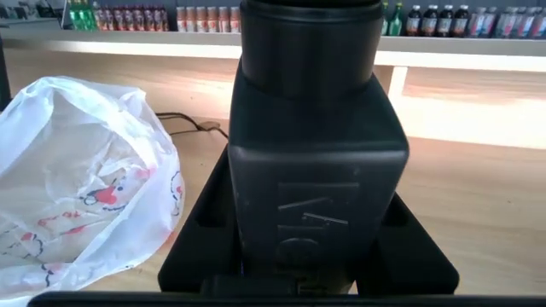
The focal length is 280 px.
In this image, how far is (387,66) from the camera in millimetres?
406

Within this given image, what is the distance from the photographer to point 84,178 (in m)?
0.42

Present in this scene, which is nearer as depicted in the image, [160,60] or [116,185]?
[116,185]

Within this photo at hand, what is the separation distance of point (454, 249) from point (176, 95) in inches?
21.76

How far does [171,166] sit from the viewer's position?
1.185ft

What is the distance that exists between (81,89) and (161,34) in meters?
0.23

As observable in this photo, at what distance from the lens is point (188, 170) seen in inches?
17.60

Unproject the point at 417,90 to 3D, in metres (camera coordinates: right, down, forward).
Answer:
(0.247, -0.108, 0.479)

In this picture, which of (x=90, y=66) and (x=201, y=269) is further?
(x=90, y=66)

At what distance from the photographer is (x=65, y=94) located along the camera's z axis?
38.6 cm

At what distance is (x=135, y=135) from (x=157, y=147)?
0.04 m

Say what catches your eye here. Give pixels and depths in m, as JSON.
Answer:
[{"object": "shopping bag", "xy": [81, 178], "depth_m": 0.419}, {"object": "black bottle", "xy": [316, 162], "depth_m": 0.053}]

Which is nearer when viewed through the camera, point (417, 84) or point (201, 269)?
point (201, 269)

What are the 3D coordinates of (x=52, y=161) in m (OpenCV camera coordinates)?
(-0.334, 0.012, 0.419)

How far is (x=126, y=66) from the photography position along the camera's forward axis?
23.11 inches

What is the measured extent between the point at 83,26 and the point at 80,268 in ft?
7.51

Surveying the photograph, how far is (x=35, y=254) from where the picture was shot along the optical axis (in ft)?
1.00

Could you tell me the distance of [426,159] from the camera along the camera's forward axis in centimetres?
45.8
